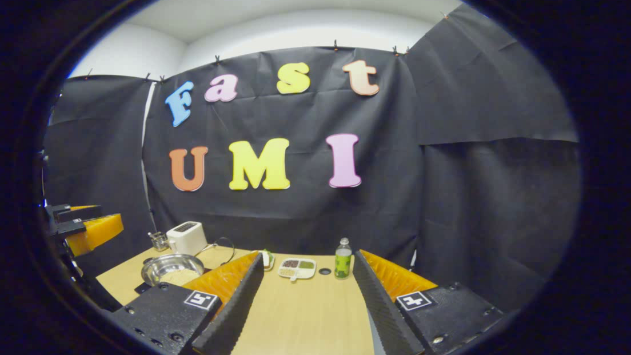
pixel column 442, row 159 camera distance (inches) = 28.9
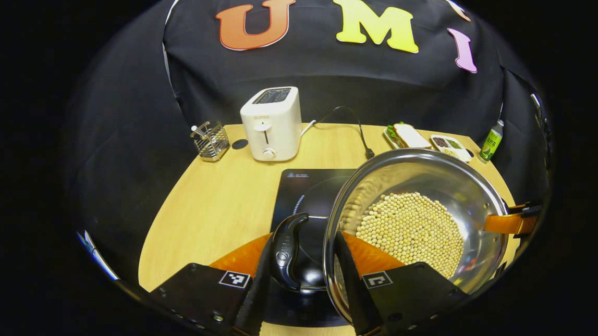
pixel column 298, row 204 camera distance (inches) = 10.4
